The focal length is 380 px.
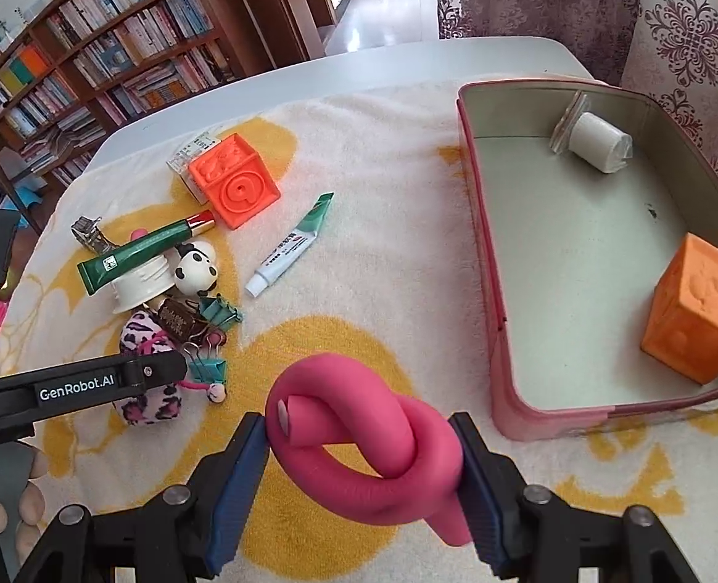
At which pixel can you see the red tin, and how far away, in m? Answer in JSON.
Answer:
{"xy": [491, 285], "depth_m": 0.169}

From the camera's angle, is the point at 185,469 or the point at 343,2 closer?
the point at 185,469

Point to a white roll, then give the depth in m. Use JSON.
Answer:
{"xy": [600, 140], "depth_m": 0.225}

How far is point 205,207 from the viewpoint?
0.335 m

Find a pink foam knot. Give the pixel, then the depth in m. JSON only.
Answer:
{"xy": [369, 446], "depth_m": 0.093}

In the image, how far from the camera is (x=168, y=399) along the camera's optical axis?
0.204 metres

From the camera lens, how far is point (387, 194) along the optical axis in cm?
28.4

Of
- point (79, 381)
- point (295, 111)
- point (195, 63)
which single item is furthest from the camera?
point (195, 63)

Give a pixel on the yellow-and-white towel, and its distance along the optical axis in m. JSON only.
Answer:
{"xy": [392, 222], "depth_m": 0.267}

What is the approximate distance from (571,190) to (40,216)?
3047 millimetres

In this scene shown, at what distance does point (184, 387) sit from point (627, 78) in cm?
63.7

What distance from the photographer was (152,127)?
50.7 cm

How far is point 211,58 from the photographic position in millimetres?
1181

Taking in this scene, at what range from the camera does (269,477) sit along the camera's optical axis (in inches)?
7.49

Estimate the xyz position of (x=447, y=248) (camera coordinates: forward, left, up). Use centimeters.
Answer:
(24.5, -5.8, 2.9)

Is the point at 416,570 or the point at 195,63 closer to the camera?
the point at 416,570

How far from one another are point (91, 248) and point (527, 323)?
0.427 meters

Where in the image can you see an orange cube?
(699, 313)

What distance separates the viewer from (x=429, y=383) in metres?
0.201

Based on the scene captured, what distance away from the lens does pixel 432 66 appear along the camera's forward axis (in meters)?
0.392

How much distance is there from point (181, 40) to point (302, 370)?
155.4 centimetres

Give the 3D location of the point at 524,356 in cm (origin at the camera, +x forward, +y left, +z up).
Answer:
(19.4, -9.2, -3.5)
